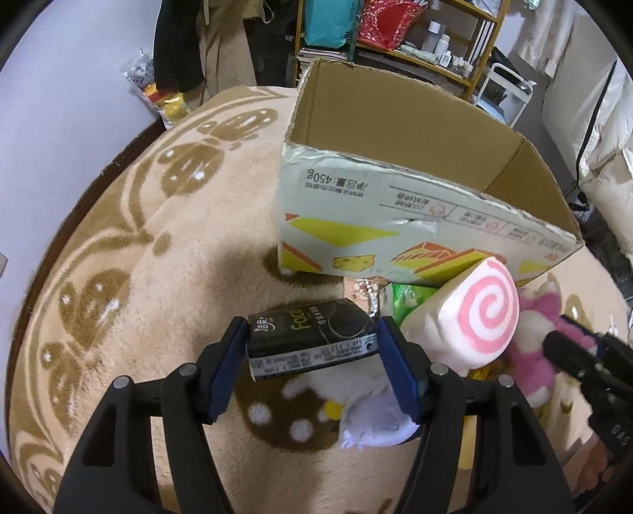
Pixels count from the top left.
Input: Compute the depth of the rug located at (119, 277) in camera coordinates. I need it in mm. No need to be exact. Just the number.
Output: 178
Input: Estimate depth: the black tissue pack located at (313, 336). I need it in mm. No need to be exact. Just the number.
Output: 108
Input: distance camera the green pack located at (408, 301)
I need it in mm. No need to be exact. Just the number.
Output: 161
